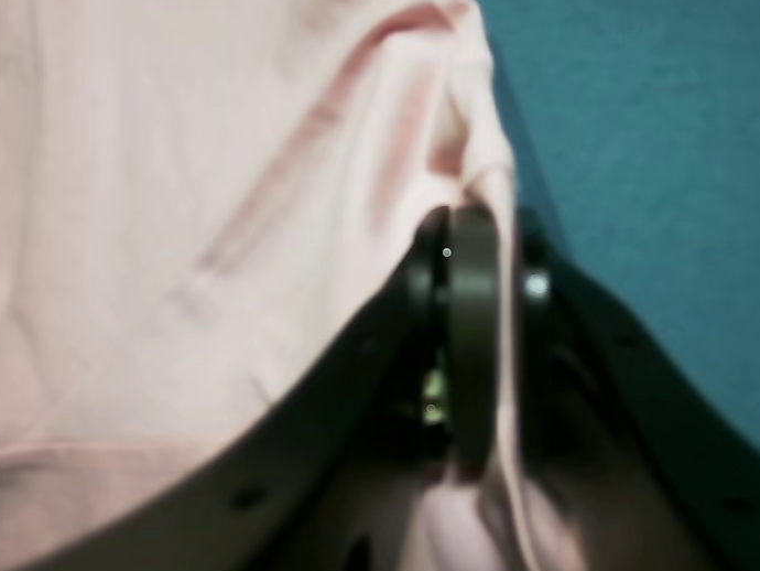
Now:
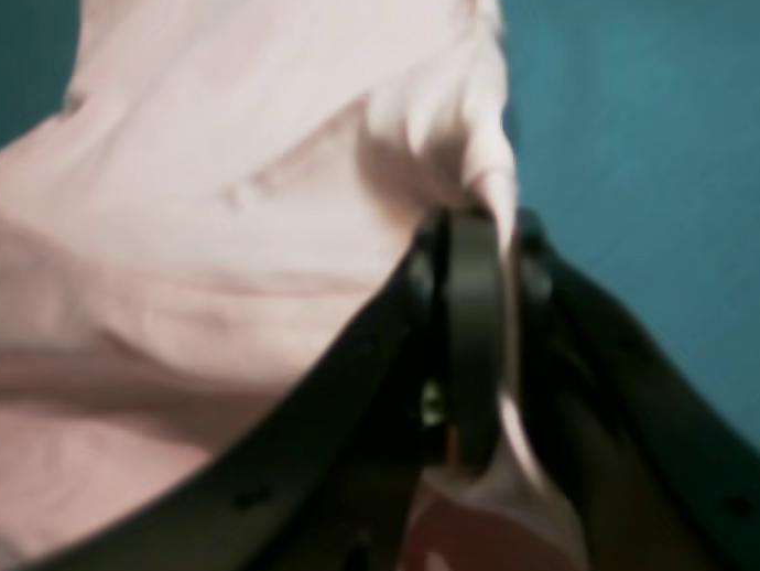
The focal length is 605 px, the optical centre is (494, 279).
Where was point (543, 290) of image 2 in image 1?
on the gripper
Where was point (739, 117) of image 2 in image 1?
out of view
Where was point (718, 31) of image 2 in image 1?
[727, 52]
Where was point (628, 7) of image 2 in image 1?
[574, 57]
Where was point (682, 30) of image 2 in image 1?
[668, 68]
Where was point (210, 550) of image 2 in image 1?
on the gripper
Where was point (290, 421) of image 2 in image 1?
on the gripper
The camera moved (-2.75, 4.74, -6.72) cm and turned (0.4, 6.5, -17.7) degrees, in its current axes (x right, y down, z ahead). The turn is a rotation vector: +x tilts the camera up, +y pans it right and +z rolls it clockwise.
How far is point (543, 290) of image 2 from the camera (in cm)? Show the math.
Same point in image 1: it moves with the camera, so can't triangulate
Depth by eye ≈ 9.6 cm
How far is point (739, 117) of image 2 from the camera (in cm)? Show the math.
Same point in image 1: out of view, so can't triangulate
Depth by eye ≈ 17.6 cm
